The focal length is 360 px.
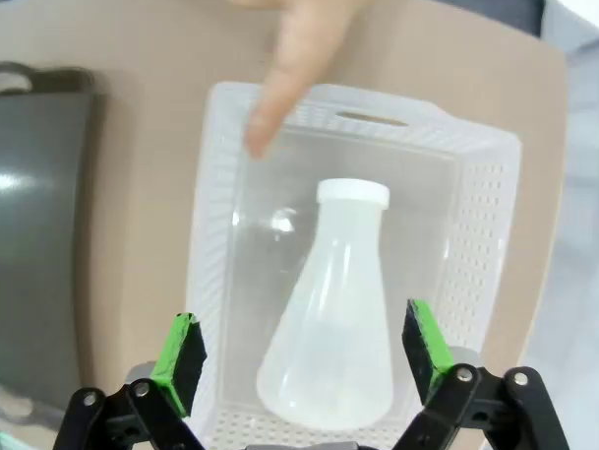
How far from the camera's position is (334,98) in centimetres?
21.4

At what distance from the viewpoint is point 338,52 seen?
283 millimetres

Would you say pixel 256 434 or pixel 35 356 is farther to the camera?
pixel 35 356

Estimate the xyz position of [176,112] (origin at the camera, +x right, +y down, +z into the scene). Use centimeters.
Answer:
(-10.6, -9.8, 28.7)

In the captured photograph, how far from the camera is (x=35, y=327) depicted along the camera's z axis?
0.302 meters

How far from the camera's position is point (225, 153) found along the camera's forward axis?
24.8 cm

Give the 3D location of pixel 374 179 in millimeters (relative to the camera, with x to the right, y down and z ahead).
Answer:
(62, -38, 292)

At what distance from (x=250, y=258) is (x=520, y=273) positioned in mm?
258

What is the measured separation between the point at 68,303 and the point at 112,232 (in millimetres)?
92

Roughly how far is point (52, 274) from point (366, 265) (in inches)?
11.74

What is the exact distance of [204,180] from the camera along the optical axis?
0.722 ft

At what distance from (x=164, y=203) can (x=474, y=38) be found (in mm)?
323

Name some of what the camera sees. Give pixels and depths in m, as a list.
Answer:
- flask (328, 286): 0.240 m

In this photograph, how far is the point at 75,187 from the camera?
27.4 centimetres

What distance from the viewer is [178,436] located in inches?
2.76

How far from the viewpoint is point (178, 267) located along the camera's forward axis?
0.979 ft

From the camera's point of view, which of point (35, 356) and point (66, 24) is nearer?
point (66, 24)
